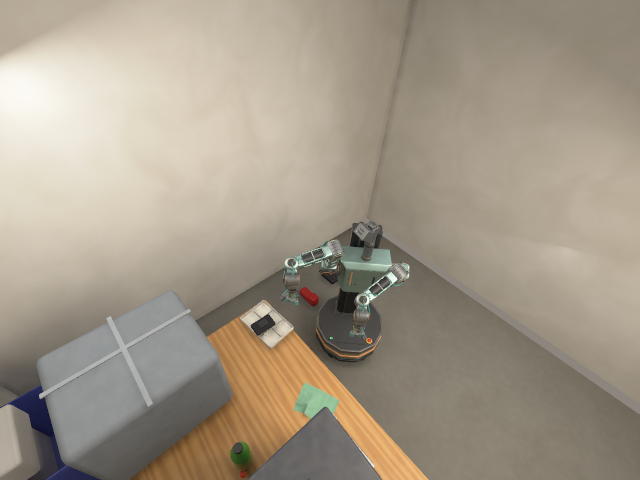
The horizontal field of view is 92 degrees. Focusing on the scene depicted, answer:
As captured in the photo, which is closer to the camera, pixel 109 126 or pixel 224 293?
pixel 109 126

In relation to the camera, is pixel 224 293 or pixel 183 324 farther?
pixel 224 293

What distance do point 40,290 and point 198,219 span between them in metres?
0.953

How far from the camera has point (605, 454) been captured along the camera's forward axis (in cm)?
222.9

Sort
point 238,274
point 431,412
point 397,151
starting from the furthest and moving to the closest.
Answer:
point 397,151
point 238,274
point 431,412

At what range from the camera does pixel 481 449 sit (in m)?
2.207

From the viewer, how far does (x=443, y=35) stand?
7.861 ft

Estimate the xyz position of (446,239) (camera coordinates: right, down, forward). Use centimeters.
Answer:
(132.0, -0.5, 321.7)

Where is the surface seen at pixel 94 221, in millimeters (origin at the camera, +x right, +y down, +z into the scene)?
(-1268, -104, 1734)

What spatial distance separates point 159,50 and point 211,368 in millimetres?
1522

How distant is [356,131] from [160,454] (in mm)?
2710

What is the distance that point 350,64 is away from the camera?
2.378 meters

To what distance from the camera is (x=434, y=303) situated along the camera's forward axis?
10.171 feet

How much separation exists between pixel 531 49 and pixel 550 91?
30.4 cm

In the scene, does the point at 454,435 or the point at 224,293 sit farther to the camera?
the point at 224,293

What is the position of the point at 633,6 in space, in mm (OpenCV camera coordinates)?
(1677, -1249, 1648)

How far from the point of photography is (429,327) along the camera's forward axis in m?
2.899

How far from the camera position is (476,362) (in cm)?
267.6

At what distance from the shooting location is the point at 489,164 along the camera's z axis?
2562 mm

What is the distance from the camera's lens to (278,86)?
205.6 centimetres

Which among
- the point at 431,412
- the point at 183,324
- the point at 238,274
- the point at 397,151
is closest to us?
the point at 183,324

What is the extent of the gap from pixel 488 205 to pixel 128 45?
2.766m

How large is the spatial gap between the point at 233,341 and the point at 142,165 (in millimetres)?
1166
